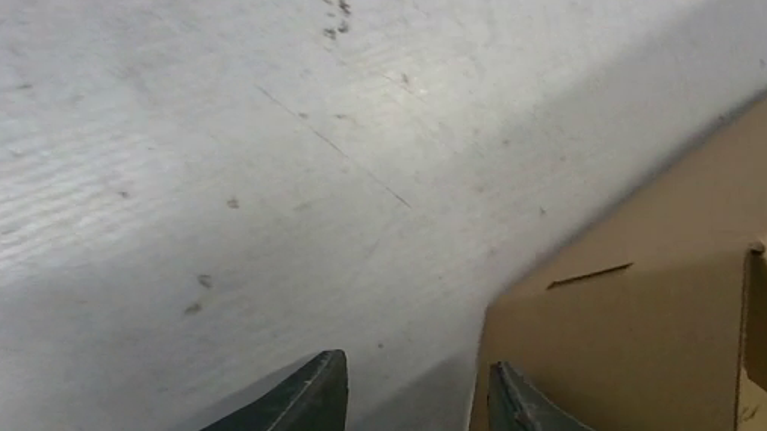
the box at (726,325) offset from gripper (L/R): Right by 5.5 cm
